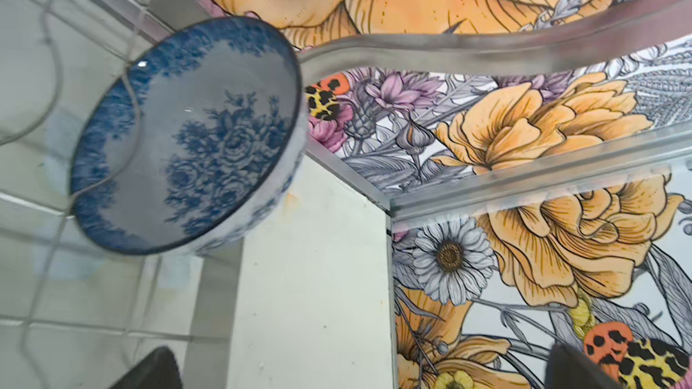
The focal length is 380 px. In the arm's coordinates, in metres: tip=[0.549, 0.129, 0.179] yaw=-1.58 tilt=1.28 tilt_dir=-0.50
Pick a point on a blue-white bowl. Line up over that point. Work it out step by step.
Blue-white bowl: at (218, 140)
Where the gripper would land: (42, 382)
Error right in the image ≈ 0.022 m
Error up in the image ≈ 0.113 m
Image right, in the arm's axes = (cos(yaw), sin(yaw)) = (cos(-1.58), sin(-1.58)) = (-0.009, -1.000)
Image up, in the arm's axes = (-sin(yaw), cos(yaw)) = (1.000, -0.009)
Move = error right * image right + error up * image up = 0.022 * (-0.009, -1.000) + 0.113 * (1.000, -0.009) = (0.113, -0.023) m
New position = tip + move = (0.549, 0.129) + (0.113, -0.023) = (0.662, 0.106) m
Distance to move = sqrt(0.113^2 + (-0.023)^2) = 0.115 m
Lined up to begin with (within 0.02 m)? 0.115 >= 0.02, so no
